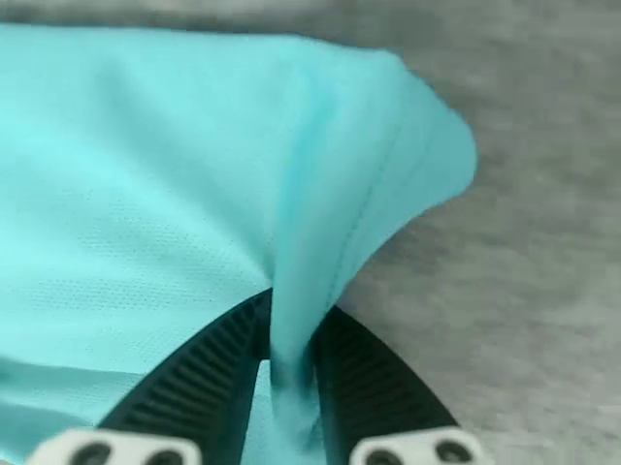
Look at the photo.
Range to the teal shirt near (176,185)? 10.8 cm
Quick one: depth of the spot at (88,271)? 12.2 cm
Camera-to-spot at (399,119) range? 9.7 cm
